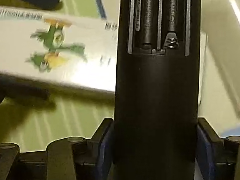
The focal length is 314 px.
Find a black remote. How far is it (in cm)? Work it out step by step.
Pixel: (158, 63)
Opposite edges: (116, 78), (198, 82)
Span in the image = sqrt((198 - 116)^2 + (82 - 78)^2) = 82 px
Real span: about 3.2 cm
Depth = focal length * real span / span in the image = 314 * 3.2 / 82 = 12.3 cm
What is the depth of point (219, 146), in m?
0.10
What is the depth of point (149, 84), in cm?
11.4
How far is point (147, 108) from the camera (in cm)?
11.4
